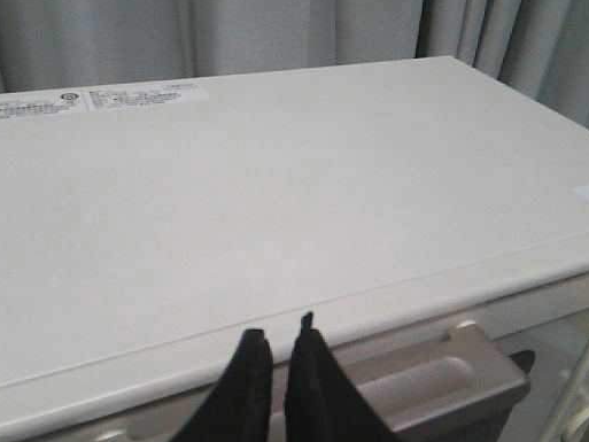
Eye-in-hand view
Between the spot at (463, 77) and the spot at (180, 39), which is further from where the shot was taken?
spot at (180, 39)
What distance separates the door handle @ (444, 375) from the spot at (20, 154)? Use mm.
183
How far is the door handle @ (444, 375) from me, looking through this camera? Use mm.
175
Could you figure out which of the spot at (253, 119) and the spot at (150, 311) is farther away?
spot at (253, 119)
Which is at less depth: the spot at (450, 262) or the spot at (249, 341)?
spot at (249, 341)
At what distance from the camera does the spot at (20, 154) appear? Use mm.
230
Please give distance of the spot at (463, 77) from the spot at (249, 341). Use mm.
296
